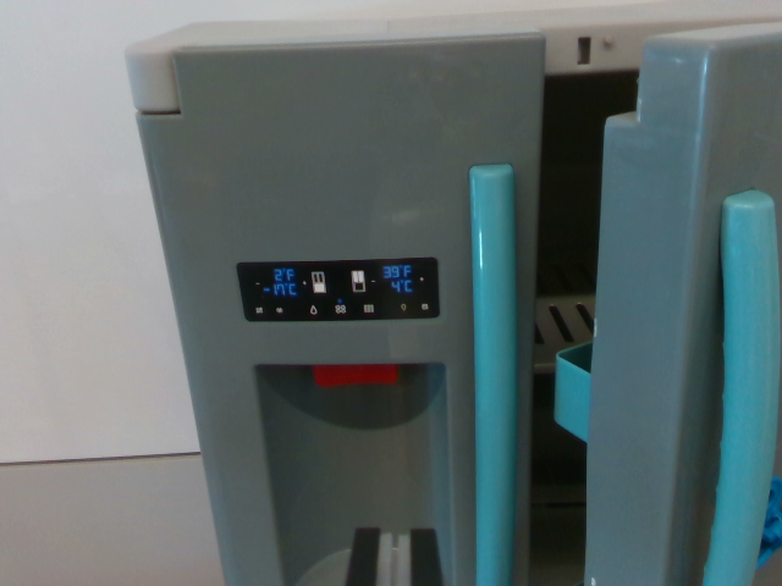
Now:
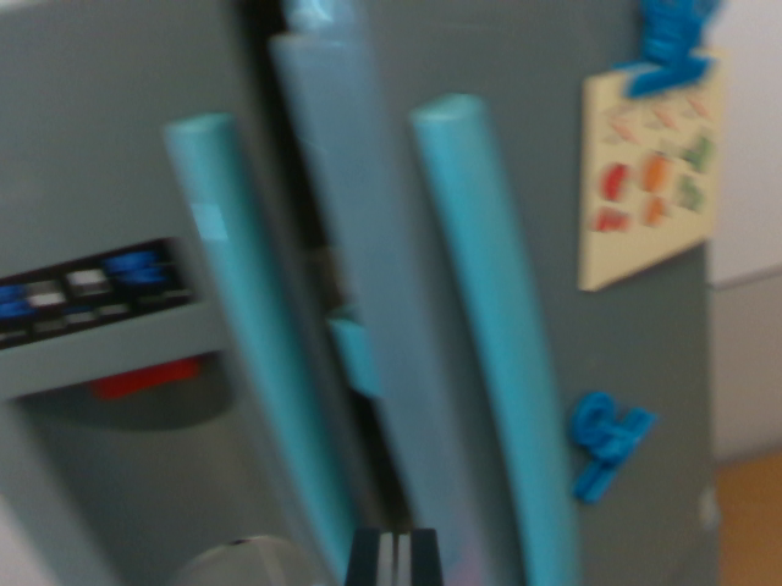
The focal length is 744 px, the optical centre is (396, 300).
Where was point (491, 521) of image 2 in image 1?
[675, 568]
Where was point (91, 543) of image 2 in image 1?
[266, 512]
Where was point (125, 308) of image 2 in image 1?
[374, 309]
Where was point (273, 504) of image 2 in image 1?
[419, 517]
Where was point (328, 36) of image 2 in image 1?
[673, 124]
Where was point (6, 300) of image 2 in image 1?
[287, 281]
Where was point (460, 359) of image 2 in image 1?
[696, 414]
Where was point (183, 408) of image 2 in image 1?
[373, 409]
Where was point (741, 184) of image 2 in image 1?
out of view
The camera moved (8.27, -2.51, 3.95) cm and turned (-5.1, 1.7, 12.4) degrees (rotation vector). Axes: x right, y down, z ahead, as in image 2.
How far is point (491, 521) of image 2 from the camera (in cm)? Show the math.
Same point in image 1: (675, 568)
Lens distortion: small
With the camera's turn undone = (675, 568) rotated by (5.1, -1.7, -12.4) degrees = (686, 433)
Disparity in x = 686 - 491 = 195 px
Pixels from centre = 686 - 396 = 290 px
Depth = (focal length * move right - pixels from centre * move ahead) / disparity = (744 * 8.27 - 290 * 3.95) / 195 = (6152.88 - 1145.5) / 195 = 5007.38 / 195 = 25.7 cm
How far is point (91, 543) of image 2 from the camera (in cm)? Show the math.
Same point in image 1: (266, 512)
Lens distortion: small
With the camera's turn undone = (266, 512) rotated by (5.1, -1.7, -12.4) degrees = (287, 468)
Disparity in x = 287 - 91 = 196 px
Pixels from centre = 287 - 396 = -109 px
Depth = (focal length * move right - pixels from centre * move ahead) / disparity = (744 * 8.27 - (-109) * 3.95) / 196 = (6152.88 - (-430.55)) / 196 = 6583.43 / 196 = 33.6 cm
